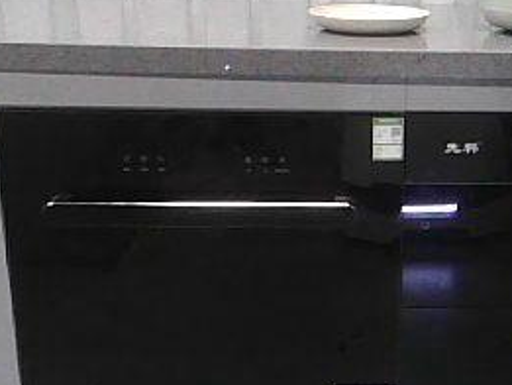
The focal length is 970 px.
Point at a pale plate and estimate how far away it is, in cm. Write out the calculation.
Position in the image: (344, 18)
Edge pixels: (314, 19), (424, 19)
Apparent size = 424 - 314 = 110 px
True size ≈ 16.8 cm
Distance = focal length × true size / apparent size = 970 × 16.8 / 110 = 148.1 cm
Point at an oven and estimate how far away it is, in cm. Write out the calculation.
Position in the image: (204, 258)
Edge pixels: (12, 293), (397, 293)
Apparent size = 397 - 12 = 385 px
True size ≈ 56.7 cm
Distance = focal length × true size / apparent size = 970 × 56.7 / 385 = 142.9 cm
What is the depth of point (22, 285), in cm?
144.4
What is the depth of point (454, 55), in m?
1.361
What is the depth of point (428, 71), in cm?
136.9
